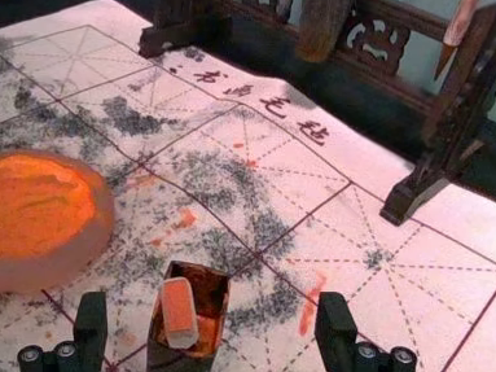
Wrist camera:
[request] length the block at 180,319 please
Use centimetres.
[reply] 2.5 cm
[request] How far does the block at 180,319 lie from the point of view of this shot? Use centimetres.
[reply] 17.3 cm
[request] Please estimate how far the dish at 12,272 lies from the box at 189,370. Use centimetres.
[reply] 10.1 cm
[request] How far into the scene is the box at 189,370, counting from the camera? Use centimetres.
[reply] 19.5 cm
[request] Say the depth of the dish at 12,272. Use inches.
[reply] 9.6 in
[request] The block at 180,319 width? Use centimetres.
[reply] 1.1 cm
